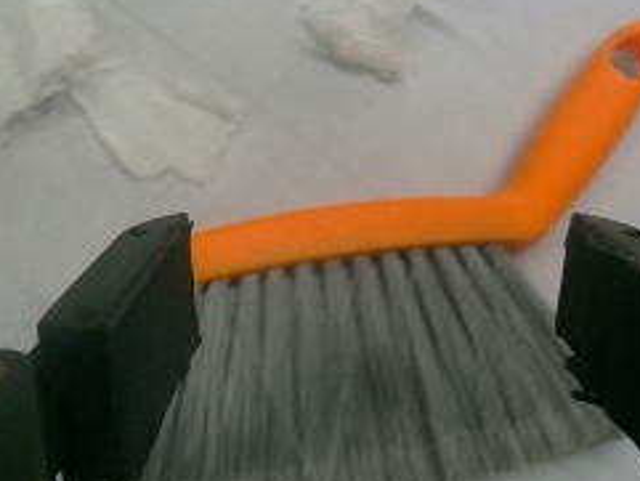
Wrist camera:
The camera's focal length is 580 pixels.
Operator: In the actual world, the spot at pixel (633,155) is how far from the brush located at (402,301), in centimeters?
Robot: 10.7 centimeters or so.
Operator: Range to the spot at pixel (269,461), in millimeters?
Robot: About 149 millimeters from the camera.
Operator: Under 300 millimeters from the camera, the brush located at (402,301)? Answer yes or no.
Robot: yes
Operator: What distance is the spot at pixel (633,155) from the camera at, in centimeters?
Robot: About 20.3 centimeters.
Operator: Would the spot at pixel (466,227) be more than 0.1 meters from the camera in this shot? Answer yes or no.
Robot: yes
